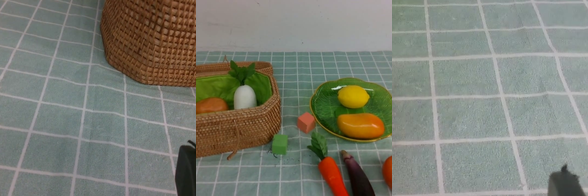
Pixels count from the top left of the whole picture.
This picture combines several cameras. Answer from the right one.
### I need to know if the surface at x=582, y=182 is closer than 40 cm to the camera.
Yes.

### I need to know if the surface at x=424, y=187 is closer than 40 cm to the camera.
Yes.

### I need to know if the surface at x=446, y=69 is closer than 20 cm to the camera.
No.

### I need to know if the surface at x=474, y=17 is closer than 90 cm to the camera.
Yes.

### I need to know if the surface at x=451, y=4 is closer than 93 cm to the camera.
Yes.

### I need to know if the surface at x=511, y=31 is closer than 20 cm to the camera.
No.

